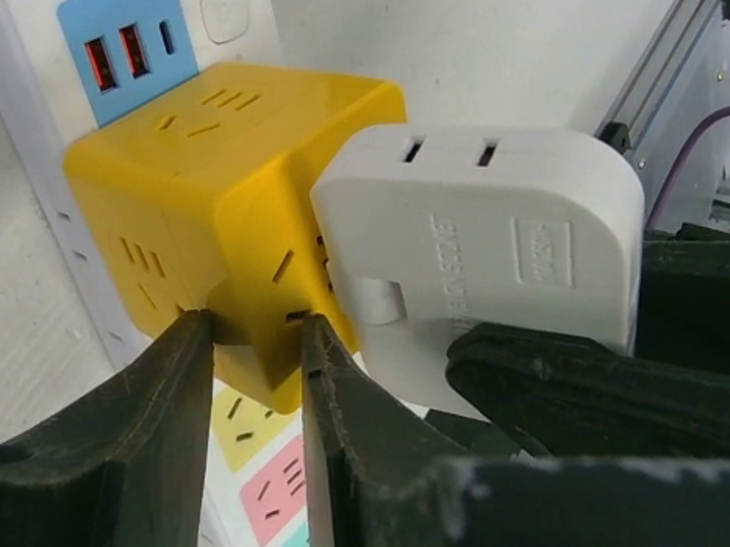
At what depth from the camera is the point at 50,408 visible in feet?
0.665

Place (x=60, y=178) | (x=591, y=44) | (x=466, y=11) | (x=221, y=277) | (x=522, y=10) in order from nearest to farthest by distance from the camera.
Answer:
(x=221, y=277) → (x=60, y=178) → (x=466, y=11) → (x=522, y=10) → (x=591, y=44)

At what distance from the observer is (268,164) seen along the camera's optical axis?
0.128 m

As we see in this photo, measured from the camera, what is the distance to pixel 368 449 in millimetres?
77

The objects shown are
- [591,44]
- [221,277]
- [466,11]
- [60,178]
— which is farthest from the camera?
[591,44]

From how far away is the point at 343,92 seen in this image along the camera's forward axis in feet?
0.486

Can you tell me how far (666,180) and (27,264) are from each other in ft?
1.761

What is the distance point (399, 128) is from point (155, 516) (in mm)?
76

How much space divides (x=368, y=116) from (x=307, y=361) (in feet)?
0.190

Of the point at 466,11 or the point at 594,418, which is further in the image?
the point at 466,11

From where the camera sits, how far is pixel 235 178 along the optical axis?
0.126m

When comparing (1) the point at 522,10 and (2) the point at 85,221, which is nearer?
(2) the point at 85,221

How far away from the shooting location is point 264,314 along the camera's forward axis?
0.137 m

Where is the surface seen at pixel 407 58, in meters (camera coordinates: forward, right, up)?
(0.293, 0.018, 0.093)

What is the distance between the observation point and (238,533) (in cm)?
24.2

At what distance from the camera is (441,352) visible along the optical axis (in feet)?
0.438

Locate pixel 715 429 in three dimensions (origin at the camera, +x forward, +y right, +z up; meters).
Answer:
(0.108, 0.051, -0.023)

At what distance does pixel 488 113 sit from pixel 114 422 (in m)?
0.307

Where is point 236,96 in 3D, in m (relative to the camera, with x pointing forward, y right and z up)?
(0.159, -0.031, 0.043)

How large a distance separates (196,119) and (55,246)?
0.232 feet

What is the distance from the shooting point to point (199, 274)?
0.449ft

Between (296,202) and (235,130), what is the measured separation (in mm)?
23

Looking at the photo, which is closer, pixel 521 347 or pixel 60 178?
pixel 521 347
